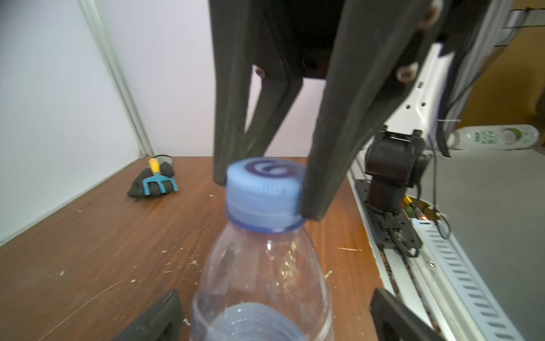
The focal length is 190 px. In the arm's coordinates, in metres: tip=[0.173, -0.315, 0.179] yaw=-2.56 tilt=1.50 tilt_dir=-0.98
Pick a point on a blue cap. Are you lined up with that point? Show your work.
Blue cap: at (265, 189)
Going straight down, the gripper lands at: (273, 294)
Gap right in the picture ≈ 0.003 m
Gap up in the picture ≈ -0.002 m
Picture right, in the arm's axes = (cos(yaw), sin(yaw)) = (cos(-2.56), sin(-2.56)) = (-0.836, -0.549)
Picture up, in the arm's axes = (-sin(yaw), cos(yaw)) = (0.549, -0.836)
Move = gap right * picture right + gap up * picture up = 0.003 * (-0.836, -0.549) + (-0.002) * (0.549, -0.836) = (-0.004, 0.000) m
New position = tip + move = (0.173, -0.315) + (-0.004, 0.000) = (0.169, -0.315) m
Distance to move = sqrt((-0.004)^2 + 0.000^2) = 0.004 m
Lined up (within 0.02 m)? 0.004 < 0.02, so yes
